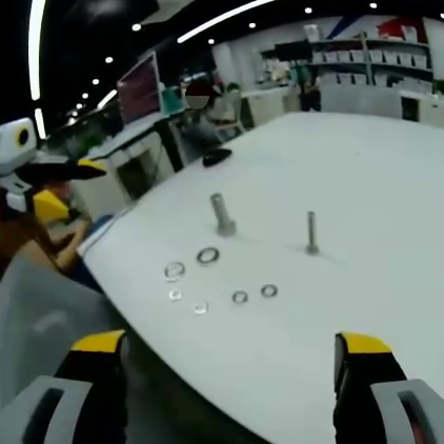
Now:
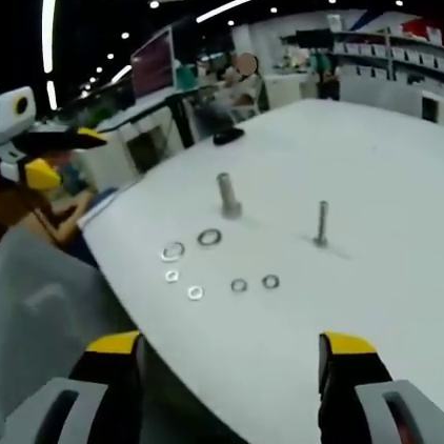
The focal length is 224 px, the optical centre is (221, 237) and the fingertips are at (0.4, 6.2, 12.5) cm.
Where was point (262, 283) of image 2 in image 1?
[261, 292]
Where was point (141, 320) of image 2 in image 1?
[150, 338]
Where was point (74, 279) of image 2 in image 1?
[79, 304]
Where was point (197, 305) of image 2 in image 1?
[202, 319]
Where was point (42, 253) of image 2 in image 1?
[48, 279]
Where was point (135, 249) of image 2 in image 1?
[137, 272]
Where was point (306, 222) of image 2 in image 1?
[297, 233]
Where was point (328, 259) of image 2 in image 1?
[322, 265]
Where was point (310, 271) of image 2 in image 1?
[305, 278]
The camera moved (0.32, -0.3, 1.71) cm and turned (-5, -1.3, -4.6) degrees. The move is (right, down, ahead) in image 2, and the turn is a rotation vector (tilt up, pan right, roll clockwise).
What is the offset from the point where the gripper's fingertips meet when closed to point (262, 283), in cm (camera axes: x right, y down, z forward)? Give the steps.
Same point in image 1: (261, 292)
Lens distortion: small
With the camera's turn undone = (261, 292) rotated by (5, 1.3, 4.6) degrees = (262, 275)
Disparity in y = 275 - 283 = -8 px, too small to triangulate
Estimated depth: about 23.4 cm
Right of the camera: about 4.4 cm
Down from the camera: about 4.9 cm
Offset = (right, down, depth) - fingertips = (4.4, 4.9, 23.4) - (0.4, 6.2, 12.5) = (4.0, -1.3, 10.9) cm
Is that point where the fingertips would close? no
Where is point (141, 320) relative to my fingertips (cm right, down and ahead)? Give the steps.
Same point in image 1: (150, 338)
Lens distortion: too large to triangulate
Estimated depth: about 23.0 cm
Right of the camera: about -9.1 cm
Down from the camera: about 9.4 cm
Offset = (right, down, depth) - fingertips = (-9.1, 9.4, 23.0) - (0.4, 6.2, 12.5) = (-9.5, 3.2, 10.5) cm
Is that point where the fingertips would close? no
